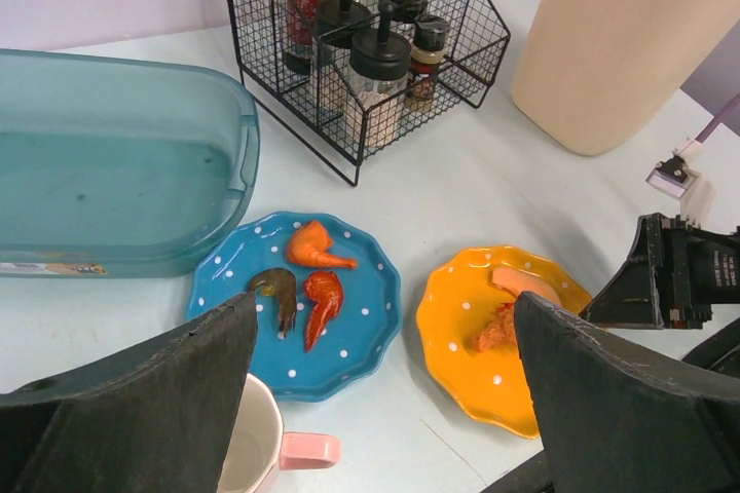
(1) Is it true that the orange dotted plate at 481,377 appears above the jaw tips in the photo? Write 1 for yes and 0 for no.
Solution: 0
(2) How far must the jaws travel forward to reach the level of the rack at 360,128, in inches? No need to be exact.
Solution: 13 inches
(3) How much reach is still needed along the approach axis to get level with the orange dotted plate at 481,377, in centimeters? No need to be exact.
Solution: 9 centimeters
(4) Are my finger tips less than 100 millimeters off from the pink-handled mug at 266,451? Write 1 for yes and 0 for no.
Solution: 0
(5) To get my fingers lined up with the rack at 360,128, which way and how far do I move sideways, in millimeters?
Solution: 30 millimeters to the left
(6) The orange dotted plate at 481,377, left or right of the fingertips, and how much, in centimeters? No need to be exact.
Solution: 9 centimeters to the right
